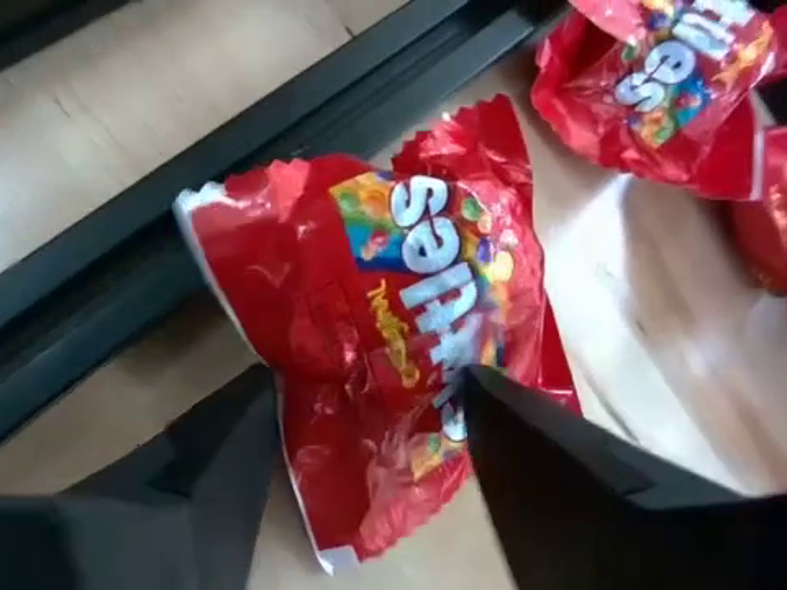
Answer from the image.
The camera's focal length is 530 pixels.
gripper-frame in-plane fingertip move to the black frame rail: 4.7cm left and 2.4cm up
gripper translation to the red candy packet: 0.3cm left, 2.4cm up and 1.7cm back
